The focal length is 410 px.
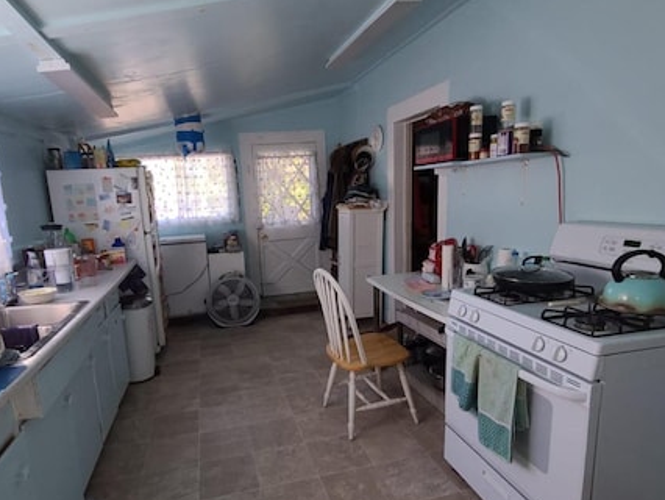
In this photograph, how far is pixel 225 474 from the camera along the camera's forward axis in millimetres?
1960

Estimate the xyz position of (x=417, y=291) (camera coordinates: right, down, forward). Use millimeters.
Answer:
(487, 253, 2511)

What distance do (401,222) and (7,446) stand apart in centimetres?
321

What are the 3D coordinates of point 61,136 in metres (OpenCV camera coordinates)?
(-2.55, -1.05, 3.70)

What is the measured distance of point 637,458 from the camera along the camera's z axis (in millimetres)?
1332

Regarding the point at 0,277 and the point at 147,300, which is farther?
the point at 147,300

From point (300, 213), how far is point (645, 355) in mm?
4001

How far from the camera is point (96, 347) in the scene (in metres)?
2.07

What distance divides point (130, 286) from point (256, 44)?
197 centimetres

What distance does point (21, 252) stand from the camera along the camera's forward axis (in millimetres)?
2667

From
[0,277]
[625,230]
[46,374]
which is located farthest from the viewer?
[0,277]

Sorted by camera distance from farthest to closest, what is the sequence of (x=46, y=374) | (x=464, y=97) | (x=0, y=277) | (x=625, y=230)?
(x=464, y=97) > (x=0, y=277) > (x=625, y=230) > (x=46, y=374)

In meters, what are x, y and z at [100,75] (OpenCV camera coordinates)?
(-1.31, -0.97, 2.26)

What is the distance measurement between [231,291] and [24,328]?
2307mm

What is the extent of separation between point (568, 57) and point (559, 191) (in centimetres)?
57

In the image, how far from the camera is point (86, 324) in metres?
1.95

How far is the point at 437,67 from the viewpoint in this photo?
2940 mm

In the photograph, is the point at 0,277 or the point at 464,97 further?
the point at 464,97

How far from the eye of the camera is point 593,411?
1260 millimetres

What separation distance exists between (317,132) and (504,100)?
114 inches

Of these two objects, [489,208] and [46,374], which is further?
[489,208]

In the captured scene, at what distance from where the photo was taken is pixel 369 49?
10.8 feet

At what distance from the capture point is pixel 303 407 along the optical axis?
8.48 ft
